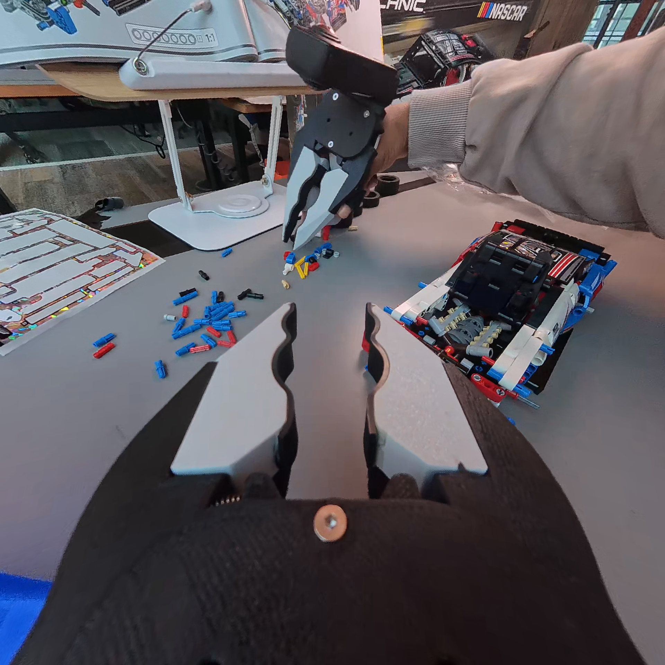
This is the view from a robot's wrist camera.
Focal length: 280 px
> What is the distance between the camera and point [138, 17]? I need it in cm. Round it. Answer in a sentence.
The z-distance from the camera to point [138, 17] is 24 cm.
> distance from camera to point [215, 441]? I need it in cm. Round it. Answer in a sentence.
Point [215, 441] lies at roughly 7 cm from the camera.
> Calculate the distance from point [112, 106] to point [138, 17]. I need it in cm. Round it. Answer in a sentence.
The 3D distance between point [112, 106] and point [138, 17] comes to 143 cm.
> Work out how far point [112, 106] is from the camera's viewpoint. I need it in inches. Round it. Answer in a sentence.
The distance from the camera to point [112, 106] is 47 in.
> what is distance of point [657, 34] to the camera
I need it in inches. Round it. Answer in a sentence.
The distance between the lens and point [657, 34] is 8 in.
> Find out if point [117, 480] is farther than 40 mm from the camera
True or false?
True
